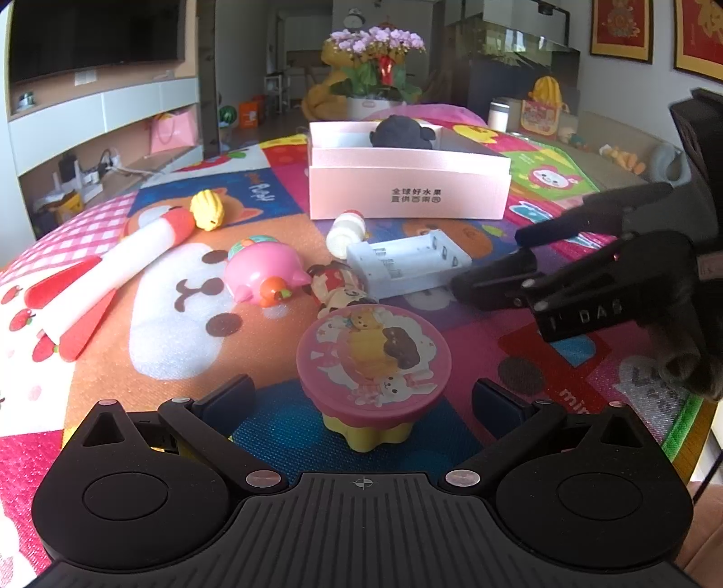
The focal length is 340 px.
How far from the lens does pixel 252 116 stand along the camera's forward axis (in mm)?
3614

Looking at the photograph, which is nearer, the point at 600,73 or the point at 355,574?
the point at 355,574

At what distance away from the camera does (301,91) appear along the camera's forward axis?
477.4cm

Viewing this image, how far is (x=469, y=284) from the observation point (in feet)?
0.652

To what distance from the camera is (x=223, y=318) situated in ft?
0.620

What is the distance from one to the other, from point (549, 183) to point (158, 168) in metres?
1.807

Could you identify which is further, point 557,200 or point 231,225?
point 557,200

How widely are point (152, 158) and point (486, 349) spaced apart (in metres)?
2.185

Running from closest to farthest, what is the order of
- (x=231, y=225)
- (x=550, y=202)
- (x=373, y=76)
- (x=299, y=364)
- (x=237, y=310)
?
(x=299, y=364) < (x=237, y=310) < (x=231, y=225) < (x=550, y=202) < (x=373, y=76)

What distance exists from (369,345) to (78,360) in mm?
180

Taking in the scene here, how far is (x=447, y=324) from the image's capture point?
7.59 inches

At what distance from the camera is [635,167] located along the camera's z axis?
4.093 ft

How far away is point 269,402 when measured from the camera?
14.5cm

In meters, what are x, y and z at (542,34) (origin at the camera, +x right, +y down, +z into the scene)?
(1.642, -2.427, 2.058)

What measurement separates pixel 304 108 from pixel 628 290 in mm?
2151

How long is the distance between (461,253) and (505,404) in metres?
0.139

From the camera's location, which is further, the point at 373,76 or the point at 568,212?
the point at 373,76

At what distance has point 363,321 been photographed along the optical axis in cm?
12.4

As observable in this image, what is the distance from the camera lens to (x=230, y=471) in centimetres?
6.2

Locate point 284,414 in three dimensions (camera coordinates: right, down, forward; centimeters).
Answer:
(-3.5, 5.1, 14.0)

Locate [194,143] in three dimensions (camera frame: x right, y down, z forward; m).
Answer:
(-1.146, -1.048, 1.910)

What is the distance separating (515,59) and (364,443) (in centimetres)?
280.6

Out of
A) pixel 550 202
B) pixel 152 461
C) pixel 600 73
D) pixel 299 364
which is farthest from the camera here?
pixel 600 73
